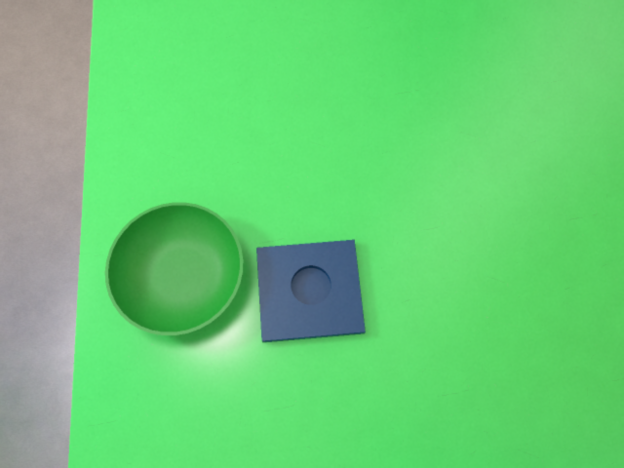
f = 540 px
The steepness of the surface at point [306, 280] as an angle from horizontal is 0 degrees.
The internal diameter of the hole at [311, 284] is 40 millimeters.
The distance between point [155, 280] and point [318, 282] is 163 millimeters.
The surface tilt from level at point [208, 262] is 0 degrees.
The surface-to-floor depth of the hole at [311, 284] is 11 millimeters.
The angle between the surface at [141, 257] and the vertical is 57 degrees.
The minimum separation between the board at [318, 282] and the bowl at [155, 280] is 19 millimeters.
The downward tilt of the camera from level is 72 degrees.
